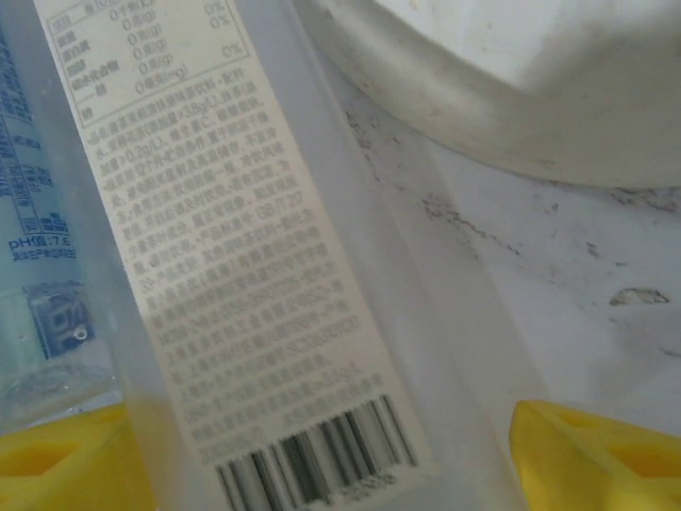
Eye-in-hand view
### From where this photo was taken, how far away is the bin located at (x=511, y=64)? Tell me briefly.
72 mm or so.

### Between the blue-labelled bottle located at (x=32, y=213) and the bin located at (x=511, y=64), what's the distance? Tell me briefly.
~103 mm

### What's the as-the-crow-flies distance from pixel (x=359, y=301) to pixel (x=454, y=477)? Tell me briefly.
Close to 75 mm.

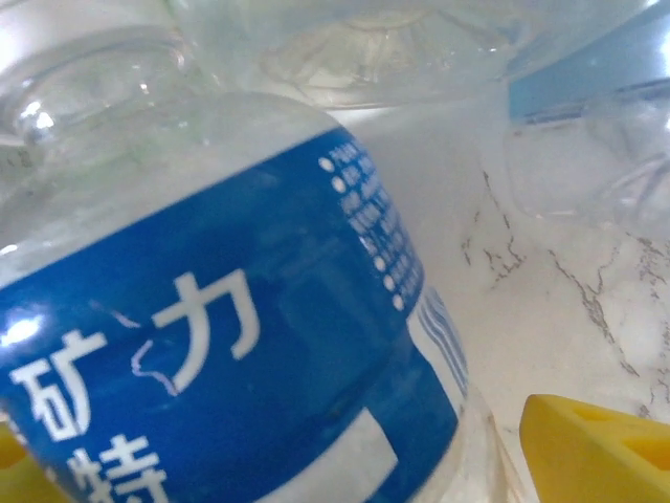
### From where this photo was taken, how far away is pixel (x=53, y=38)? Tell me briefly.
83 mm or so.

### Between pixel (x=116, y=53) and pixel (x=525, y=205), what's the distance? Tell me briefly.
~101 mm

### What's the as-the-crow-flies distance from pixel (x=451, y=275) to pixel (x=337, y=34)? Tell me briefly.
Close to 64 mm.

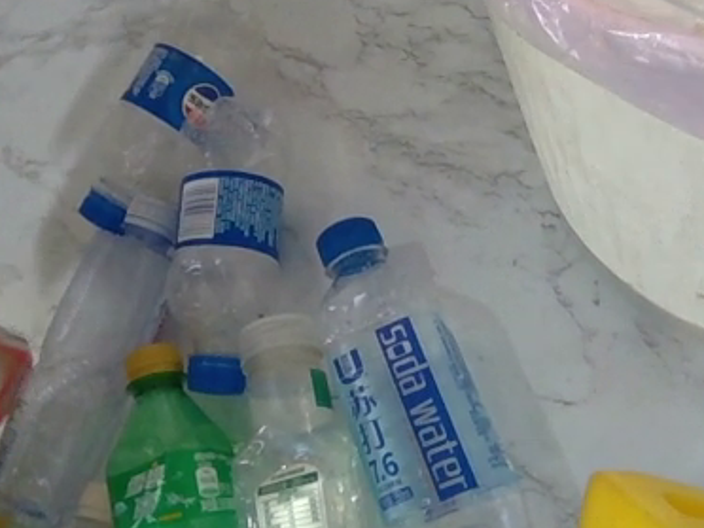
### From where this photo was taken, how far away is pixel (x=527, y=182)? Tell me briefly.
396 mm or so.

### Between pixel (x=527, y=182) and pixel (x=368, y=175), what's the distance? Tell me briefly.
~87 mm

### What's the as-the-crow-flies distance from pixel (x=356, y=108) to pixel (x=10, y=328)? Tell me briefly.
Close to 261 mm.

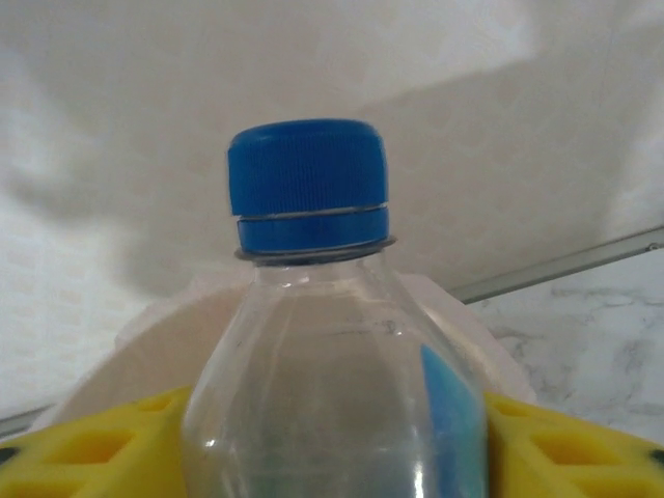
### From where this photo was taken, how far away is pixel (x=441, y=54)? Tell me briefly.
337 mm or so.

### Between pixel (x=441, y=54) and pixel (x=256, y=161), what's the distance? Tell me briefly.
~317 mm

### What's the as-the-crow-flies distance from pixel (x=369, y=55) to pixel (x=332, y=314)? Tell me briefly.
Close to 308 mm.

